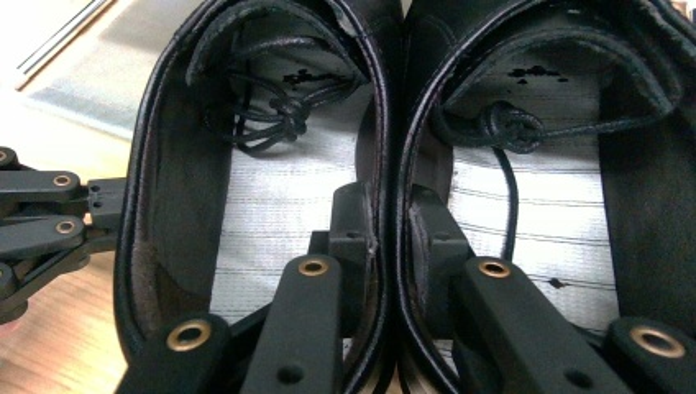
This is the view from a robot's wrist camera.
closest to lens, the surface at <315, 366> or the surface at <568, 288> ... The surface at <315, 366>.
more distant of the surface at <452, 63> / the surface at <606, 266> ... The surface at <606, 266>.
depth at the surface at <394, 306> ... 8.3 cm.
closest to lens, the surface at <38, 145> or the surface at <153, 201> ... The surface at <153, 201>.
